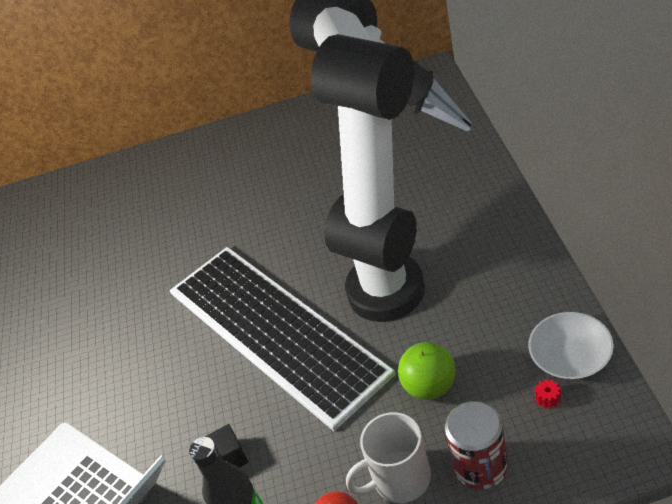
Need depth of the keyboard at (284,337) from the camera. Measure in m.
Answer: 1.41
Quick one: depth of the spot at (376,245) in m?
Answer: 1.29
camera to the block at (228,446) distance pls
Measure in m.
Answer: 1.26
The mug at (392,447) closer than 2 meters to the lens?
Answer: Yes.
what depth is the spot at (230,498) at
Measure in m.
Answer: 1.08
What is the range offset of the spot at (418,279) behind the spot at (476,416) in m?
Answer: 0.28
